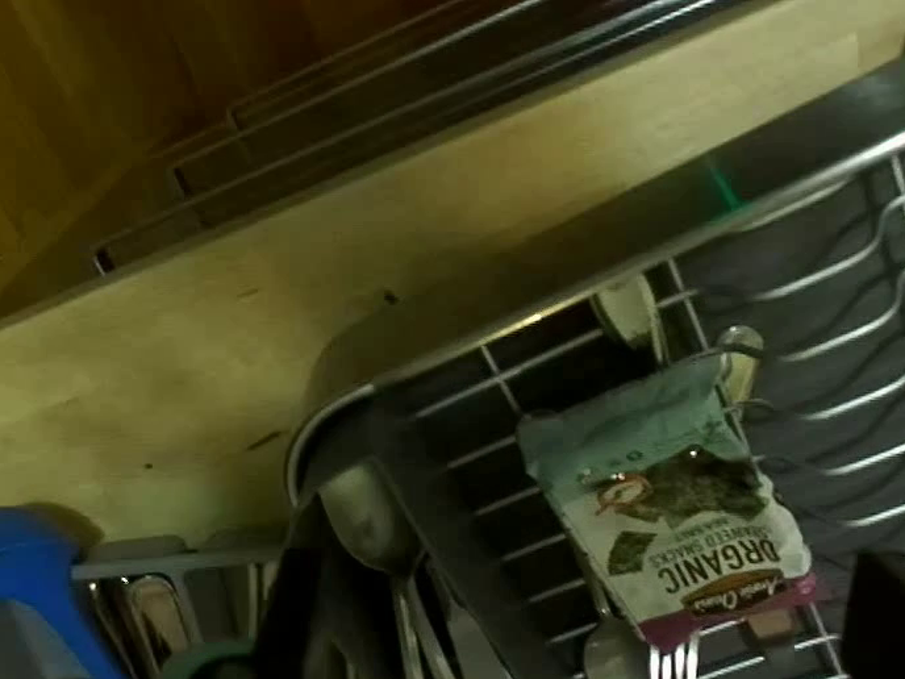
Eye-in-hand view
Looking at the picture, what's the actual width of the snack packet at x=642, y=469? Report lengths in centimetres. 8.2 cm
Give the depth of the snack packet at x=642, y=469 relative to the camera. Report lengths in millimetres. 396 mm
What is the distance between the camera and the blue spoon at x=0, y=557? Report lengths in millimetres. 476 mm
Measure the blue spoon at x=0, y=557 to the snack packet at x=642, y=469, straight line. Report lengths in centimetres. 31.0 cm
